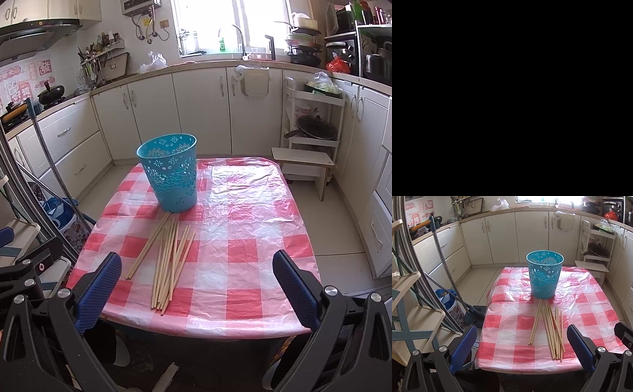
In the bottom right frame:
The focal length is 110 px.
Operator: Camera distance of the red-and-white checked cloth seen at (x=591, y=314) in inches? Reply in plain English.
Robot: It's roughly 13.2 inches from the lens.
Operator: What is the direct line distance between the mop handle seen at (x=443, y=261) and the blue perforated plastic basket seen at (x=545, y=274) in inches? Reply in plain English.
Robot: Looks like 19.0 inches.
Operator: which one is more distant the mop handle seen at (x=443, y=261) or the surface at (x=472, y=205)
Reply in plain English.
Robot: The surface at (x=472, y=205) is further away.
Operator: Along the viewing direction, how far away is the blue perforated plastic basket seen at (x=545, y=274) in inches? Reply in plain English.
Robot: That's 13.7 inches.
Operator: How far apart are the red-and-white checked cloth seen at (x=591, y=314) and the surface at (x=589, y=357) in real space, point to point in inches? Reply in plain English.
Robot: I'd say 14.4 inches.
